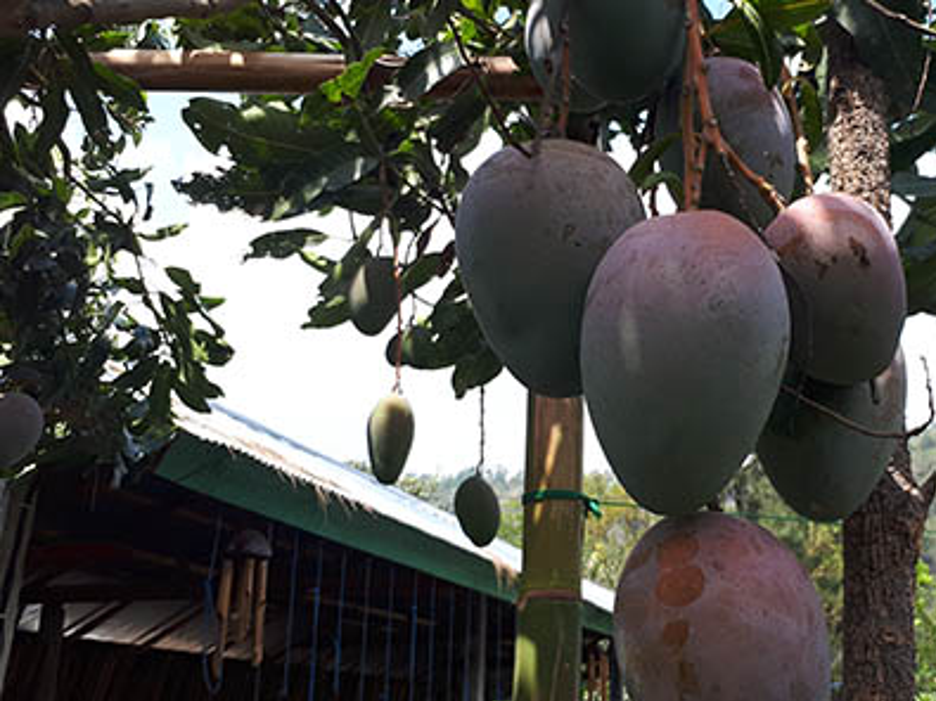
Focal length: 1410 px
Query: Kindly provide the distance between the dark purple mango at (683, 354) and the surface at (553, 498). No need to be exact.
Result: 57 centimetres
Query: In the actual world, the surface at (768, 339) is how far from the surface at (759, 619)? No need to be exact.
Result: 14 centimetres
Query: How much further from the lens than the surface at (759, 619) is the surface at (553, 498)? No need to be exact.
Result: 53 centimetres
Query: how far away is the surface at (768, 339) from the camera in this shot
No need to be exact.
Result: 71 centimetres
Query: What distance separates the dark purple mango at (683, 354) from the camera? No need to be exact.
Result: 71 centimetres
Query: How far back from the lens is the surface at (669, 612)? No need to be exact.
Result: 73 centimetres
